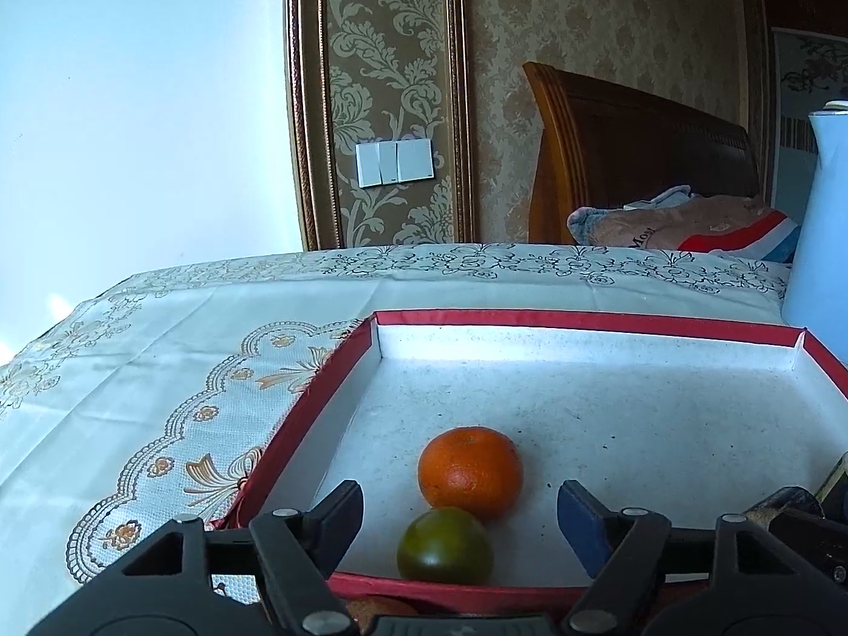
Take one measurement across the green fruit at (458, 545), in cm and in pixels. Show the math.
Actual size ≈ 3.2 cm
Endpoints: (400, 541), (492, 548)
Size in the image = √((492 − 400)² + (548 − 541)²) = 92 px
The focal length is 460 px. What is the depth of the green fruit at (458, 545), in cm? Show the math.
Depth = focal length × actual size ÷ size in the image = 460 × 3.2 ÷ 92 = 16.0 cm
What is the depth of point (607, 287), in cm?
42.9
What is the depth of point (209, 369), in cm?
31.5
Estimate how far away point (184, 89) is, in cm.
58.3
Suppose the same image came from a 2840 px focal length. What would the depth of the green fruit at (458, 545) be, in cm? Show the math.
Depth = focal length × actual size ÷ size in the image = 2840 × 3.2 ÷ 92 = 98.8 cm
